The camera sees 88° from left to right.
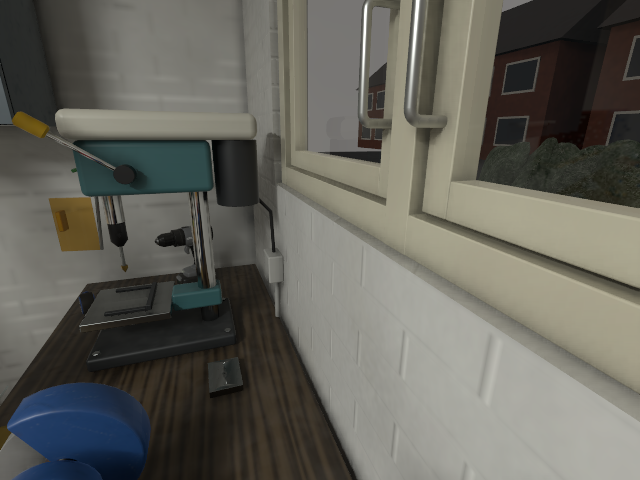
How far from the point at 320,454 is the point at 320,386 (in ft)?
0.465

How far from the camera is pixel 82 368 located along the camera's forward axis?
0.788 meters

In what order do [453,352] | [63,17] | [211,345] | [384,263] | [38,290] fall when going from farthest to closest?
[38,290] > [63,17] > [211,345] > [384,263] > [453,352]

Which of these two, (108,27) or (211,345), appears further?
(108,27)

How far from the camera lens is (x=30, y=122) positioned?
59.0 cm

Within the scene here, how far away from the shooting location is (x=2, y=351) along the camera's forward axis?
124.2cm

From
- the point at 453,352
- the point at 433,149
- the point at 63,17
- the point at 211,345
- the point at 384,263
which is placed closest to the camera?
the point at 453,352

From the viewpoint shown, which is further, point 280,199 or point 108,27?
point 108,27

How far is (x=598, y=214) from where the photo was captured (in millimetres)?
208

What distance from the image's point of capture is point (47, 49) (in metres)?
1.036

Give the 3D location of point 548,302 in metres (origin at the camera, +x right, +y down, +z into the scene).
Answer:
(0.159, 0.044, 0.231)

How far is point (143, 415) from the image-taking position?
475 millimetres

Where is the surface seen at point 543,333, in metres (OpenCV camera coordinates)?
(0.160, 0.067, 0.236)

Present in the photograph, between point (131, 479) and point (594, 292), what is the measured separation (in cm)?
58.4

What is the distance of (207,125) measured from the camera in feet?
2.417

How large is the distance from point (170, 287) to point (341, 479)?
0.654 m

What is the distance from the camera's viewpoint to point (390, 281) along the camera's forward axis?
39.0cm

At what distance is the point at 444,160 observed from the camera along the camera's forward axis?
0.333 m

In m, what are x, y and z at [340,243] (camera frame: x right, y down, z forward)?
(0.032, 0.006, 0.525)

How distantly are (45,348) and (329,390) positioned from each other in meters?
0.760

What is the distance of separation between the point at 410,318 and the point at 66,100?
1.302m

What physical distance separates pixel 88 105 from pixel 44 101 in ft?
0.423

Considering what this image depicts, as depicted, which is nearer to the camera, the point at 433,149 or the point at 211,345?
the point at 433,149
